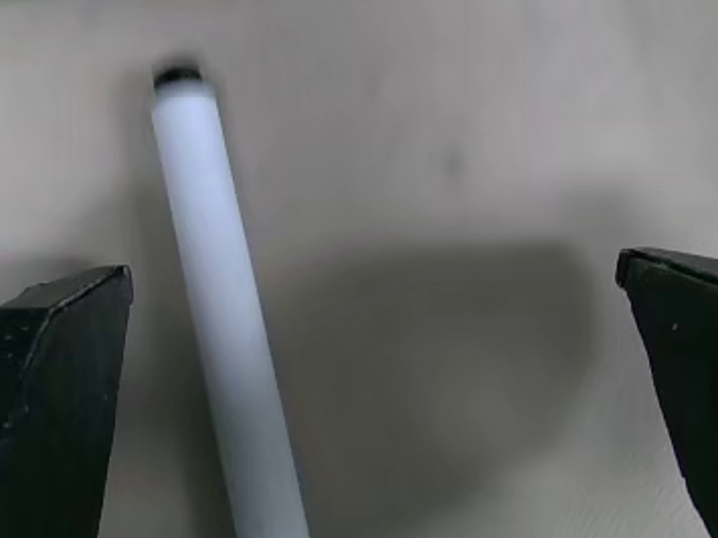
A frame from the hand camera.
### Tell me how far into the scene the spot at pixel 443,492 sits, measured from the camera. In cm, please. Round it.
That's 11cm.

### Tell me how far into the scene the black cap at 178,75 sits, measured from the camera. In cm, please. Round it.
That's 11cm.

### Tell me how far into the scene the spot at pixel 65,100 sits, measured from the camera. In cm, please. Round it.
That's 12cm.

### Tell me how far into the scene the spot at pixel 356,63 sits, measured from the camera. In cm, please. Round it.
That's 12cm.

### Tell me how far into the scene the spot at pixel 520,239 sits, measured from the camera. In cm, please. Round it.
That's 11cm.

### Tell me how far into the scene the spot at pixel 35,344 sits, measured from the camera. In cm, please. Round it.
That's 7cm.

